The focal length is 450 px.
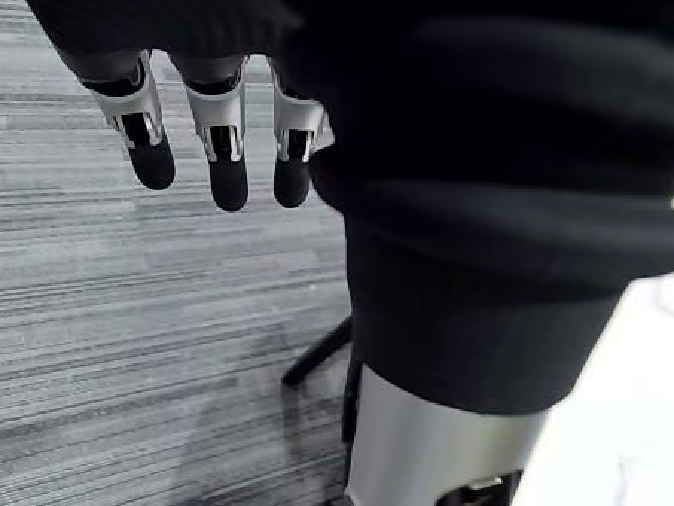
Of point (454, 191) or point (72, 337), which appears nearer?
point (454, 191)

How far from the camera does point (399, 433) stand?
7.4 centimetres

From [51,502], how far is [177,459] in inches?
5.87

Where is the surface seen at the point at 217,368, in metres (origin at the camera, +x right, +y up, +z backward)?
(-0.178, -0.173, -0.659)

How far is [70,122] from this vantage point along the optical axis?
76.1cm

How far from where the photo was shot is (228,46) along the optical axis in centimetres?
7.9

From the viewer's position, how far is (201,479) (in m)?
0.58

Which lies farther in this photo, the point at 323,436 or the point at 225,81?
the point at 323,436

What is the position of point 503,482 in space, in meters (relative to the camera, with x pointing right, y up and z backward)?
(0.027, -0.037, -0.074)

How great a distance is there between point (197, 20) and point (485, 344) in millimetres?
68

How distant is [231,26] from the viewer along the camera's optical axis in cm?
7.3

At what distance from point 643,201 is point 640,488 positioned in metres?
0.39

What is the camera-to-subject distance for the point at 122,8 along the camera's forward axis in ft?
0.25

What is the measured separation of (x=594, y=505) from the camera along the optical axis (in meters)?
0.32

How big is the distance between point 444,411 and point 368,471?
23mm

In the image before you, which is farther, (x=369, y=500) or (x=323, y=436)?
(x=323, y=436)

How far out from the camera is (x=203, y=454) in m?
0.60

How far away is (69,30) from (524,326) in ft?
0.32

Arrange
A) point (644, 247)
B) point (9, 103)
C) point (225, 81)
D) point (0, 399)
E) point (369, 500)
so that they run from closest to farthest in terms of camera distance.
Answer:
1. point (644, 247)
2. point (369, 500)
3. point (225, 81)
4. point (0, 399)
5. point (9, 103)

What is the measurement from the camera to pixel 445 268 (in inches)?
2.34

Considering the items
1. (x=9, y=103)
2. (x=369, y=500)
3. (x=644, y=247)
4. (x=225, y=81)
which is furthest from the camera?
(x=9, y=103)

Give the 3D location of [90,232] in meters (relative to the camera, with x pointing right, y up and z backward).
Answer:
(-0.386, 0.031, -0.684)

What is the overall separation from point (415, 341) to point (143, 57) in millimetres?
110
